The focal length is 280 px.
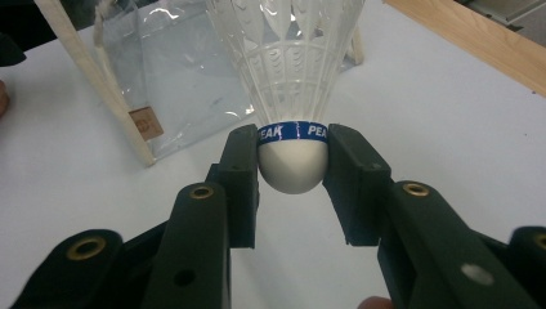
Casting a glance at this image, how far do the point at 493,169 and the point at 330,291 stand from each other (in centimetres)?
17.1

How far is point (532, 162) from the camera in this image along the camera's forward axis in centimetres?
23.3

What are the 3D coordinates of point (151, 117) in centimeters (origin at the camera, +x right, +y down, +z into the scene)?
(-10.0, -3.0, 23.0)

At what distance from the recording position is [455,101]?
10.68 inches

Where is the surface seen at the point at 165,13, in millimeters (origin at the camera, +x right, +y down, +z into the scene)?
(-142, -187, 369)

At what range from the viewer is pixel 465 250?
5.1 cm

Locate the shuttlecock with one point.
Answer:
(291, 97)

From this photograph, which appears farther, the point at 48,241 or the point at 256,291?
the point at 48,241

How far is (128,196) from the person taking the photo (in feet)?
0.805

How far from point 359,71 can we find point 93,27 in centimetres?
35.2

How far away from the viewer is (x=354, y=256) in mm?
206

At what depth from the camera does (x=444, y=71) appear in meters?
0.292

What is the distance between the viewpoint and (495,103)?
0.873 feet

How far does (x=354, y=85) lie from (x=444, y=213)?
0.250m

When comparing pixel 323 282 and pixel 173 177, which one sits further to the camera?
pixel 173 177

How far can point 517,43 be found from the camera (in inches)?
12.99

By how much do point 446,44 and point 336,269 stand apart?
0.277m

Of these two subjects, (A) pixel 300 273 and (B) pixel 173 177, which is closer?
(A) pixel 300 273
